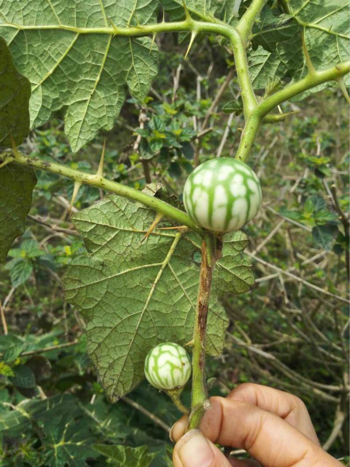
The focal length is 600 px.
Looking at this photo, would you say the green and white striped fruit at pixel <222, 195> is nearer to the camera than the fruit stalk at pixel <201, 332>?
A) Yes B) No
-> A
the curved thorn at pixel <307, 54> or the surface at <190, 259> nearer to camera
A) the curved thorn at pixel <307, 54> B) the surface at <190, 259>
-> A
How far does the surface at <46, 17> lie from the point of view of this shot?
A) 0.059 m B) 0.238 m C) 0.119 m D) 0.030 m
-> B
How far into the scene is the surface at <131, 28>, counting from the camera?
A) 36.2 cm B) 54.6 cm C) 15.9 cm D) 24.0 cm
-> D
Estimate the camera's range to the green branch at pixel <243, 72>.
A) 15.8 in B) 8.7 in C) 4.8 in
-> B
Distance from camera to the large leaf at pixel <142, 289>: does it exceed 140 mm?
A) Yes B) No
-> A
